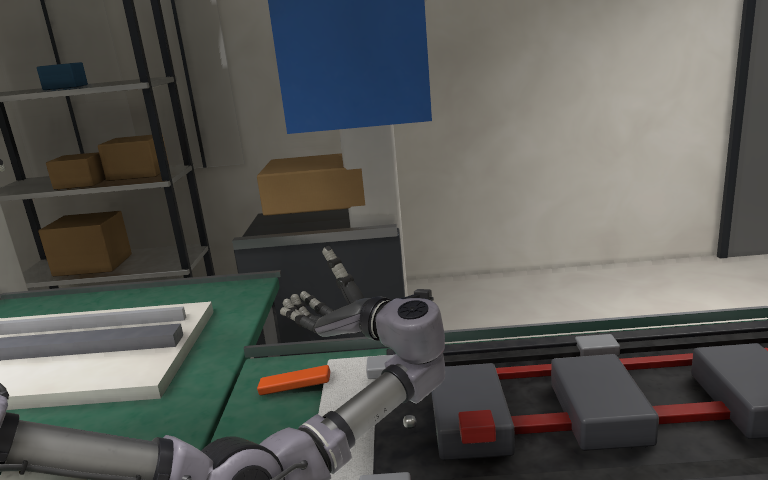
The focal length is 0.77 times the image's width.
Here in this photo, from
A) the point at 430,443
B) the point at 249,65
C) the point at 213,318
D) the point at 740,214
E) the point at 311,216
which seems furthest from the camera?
the point at 740,214

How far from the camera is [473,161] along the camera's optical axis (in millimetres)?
3768

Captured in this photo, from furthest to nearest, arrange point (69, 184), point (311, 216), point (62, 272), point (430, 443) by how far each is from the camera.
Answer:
point (62, 272), point (69, 184), point (311, 216), point (430, 443)

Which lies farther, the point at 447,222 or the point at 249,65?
the point at 447,222

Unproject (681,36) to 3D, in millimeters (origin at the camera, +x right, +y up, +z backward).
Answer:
(1757, 1202, -3509)

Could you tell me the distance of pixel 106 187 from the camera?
10.157 ft

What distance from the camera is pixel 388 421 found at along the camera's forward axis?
4.028 feet

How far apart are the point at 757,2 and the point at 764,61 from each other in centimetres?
34.2

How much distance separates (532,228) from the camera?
3916 mm

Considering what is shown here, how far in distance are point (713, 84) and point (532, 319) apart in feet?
5.986

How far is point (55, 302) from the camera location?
2230mm

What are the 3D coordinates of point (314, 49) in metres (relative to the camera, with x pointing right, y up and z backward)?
(-0.219, 0.601, -1.875)

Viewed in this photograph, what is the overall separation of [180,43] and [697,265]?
350.5 cm

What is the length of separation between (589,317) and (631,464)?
238.8 centimetres

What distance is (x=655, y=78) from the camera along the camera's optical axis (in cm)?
359.0

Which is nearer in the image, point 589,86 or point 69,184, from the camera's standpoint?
point 69,184

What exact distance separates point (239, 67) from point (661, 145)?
2654 millimetres

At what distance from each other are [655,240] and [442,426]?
333.2 centimetres

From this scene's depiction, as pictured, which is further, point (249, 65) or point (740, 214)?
point (740, 214)

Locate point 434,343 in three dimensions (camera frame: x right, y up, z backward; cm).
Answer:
(7.0, -14.4, -82.8)

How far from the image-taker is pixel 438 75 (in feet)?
11.784

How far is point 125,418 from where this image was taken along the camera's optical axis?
4.861 ft

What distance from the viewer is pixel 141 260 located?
346.6 centimetres
